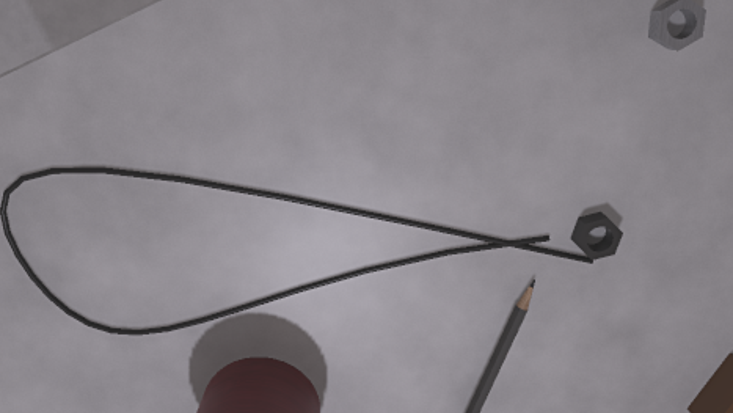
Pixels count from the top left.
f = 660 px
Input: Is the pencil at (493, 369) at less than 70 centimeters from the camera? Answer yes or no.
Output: Yes.
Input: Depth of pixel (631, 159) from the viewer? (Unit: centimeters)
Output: 41.6 centimeters.
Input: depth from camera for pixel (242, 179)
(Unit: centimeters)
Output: 41.6 centimeters.
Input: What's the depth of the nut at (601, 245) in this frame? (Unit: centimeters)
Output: 42.6 centimeters.
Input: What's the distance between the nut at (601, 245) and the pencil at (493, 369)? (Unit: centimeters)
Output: 11.1 centimeters.
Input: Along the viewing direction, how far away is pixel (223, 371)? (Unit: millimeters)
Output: 449 millimeters.
